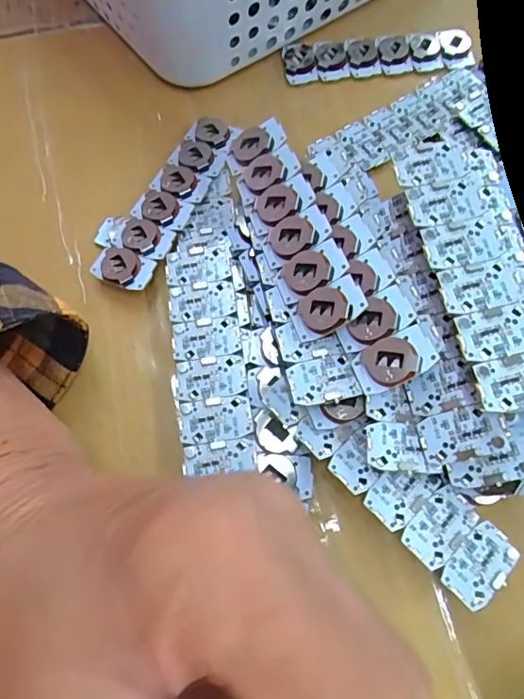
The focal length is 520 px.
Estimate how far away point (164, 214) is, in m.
0.252
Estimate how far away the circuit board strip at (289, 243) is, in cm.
22.1
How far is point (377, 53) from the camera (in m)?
0.294
